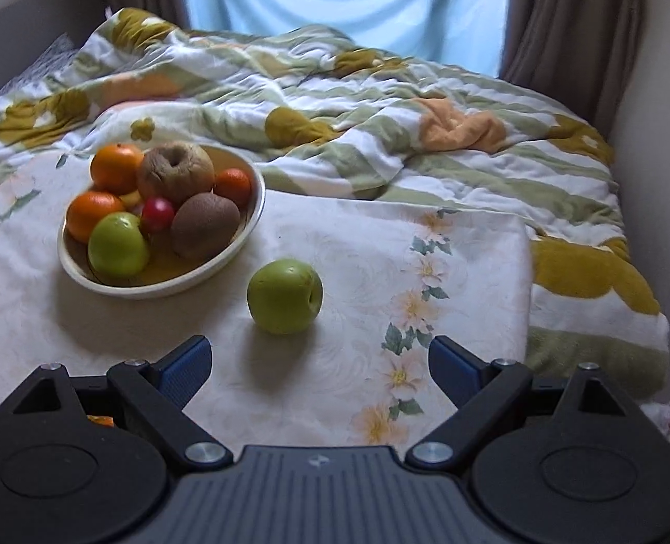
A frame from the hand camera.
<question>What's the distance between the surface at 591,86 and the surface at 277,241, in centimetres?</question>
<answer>122.7</answer>
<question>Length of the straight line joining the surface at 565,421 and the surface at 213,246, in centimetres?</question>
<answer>26.3</answer>
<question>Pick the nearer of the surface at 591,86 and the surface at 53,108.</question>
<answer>surface at 53,108</answer>
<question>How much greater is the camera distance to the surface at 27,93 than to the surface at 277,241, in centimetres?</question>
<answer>46.8</answer>
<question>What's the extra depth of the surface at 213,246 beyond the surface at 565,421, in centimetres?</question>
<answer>21.9</answer>
